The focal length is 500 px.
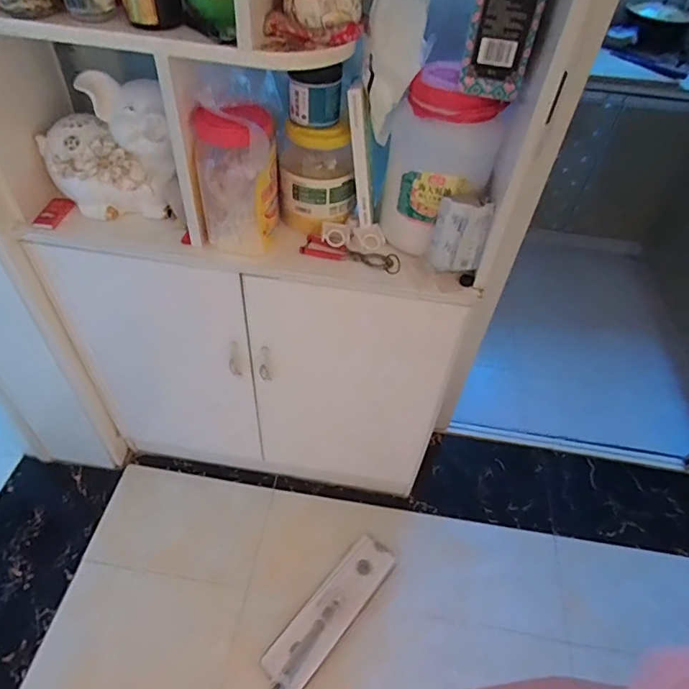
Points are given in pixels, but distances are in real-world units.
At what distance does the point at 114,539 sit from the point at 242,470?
365 mm

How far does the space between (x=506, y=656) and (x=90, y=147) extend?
1.394m

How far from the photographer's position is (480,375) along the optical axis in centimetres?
176.1

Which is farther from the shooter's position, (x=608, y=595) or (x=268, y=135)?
(x=608, y=595)

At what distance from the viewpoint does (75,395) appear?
3.812ft

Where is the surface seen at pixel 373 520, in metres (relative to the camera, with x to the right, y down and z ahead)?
(0.080, 0.482, 1.361)

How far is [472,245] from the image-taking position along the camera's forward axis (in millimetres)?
806

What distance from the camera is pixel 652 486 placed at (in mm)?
1494

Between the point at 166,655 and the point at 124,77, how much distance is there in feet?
4.029

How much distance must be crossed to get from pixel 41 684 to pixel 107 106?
1.176 metres

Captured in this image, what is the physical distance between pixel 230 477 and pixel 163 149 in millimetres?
953

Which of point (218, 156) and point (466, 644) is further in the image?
point (466, 644)

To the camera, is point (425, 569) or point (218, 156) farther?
point (425, 569)

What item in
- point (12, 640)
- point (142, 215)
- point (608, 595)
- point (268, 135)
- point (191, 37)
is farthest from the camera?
point (608, 595)

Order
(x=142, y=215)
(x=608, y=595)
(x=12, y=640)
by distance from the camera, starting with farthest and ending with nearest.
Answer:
(x=608, y=595) → (x=12, y=640) → (x=142, y=215)

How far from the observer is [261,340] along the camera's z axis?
0.987 meters

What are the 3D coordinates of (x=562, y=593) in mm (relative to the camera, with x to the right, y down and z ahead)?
(556, 637, 1268)

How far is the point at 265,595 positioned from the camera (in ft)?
4.118

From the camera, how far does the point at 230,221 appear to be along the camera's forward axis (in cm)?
81.1

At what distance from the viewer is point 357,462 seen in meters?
1.319

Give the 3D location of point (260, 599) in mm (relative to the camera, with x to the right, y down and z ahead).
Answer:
(-211, 641, 1248)

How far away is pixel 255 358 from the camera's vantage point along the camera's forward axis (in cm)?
102.4

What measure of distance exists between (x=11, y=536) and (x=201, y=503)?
0.476m
